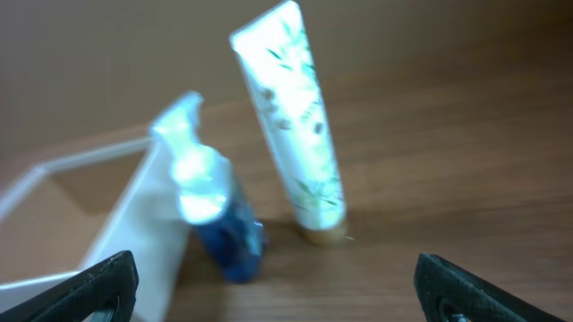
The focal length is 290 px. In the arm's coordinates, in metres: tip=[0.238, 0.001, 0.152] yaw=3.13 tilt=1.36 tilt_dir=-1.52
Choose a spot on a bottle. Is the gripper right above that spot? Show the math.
Bottle: at (216, 208)
Going straight down, the gripper lands: below the image
Error right in the image ≈ -0.073 m
Error up in the image ≈ 0.103 m
Image right, in the arm's axes = (cos(yaw), sin(yaw)) = (cos(3.13), sin(3.13)) = (-1.000, 0.012)
Image up, in the arm's axes = (-sin(yaw), cos(yaw)) = (-0.012, -1.000)
Move = error right × image right + error up × image up = -0.073 × (-1.000, 0.012) + 0.103 × (-0.012, -1.000) = (0.072, -0.104) m
Goal = tip + move = (0.238, 0.001) + (0.072, -0.104) = (0.310, -0.103) m
Distance to move = √(0.072² + (-0.104)²) = 0.126 m
Lined up (within 0.02 m)? 0.126 ≥ 0.02, so no
